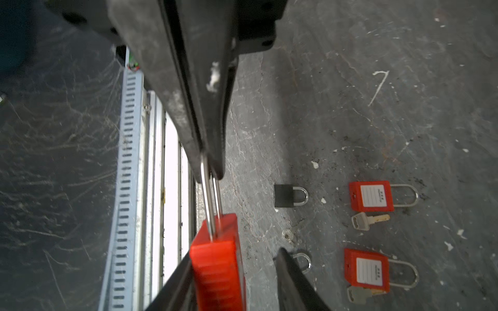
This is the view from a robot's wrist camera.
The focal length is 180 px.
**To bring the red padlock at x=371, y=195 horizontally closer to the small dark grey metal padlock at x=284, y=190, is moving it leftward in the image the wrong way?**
no

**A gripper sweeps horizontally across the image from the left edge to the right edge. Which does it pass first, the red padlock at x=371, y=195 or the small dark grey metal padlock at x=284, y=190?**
the small dark grey metal padlock

